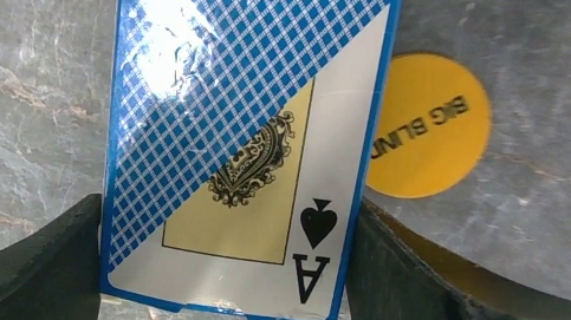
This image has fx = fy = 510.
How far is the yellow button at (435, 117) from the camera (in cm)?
16.5
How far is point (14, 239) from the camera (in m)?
0.18
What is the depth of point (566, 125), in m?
0.17
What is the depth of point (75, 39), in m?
0.16
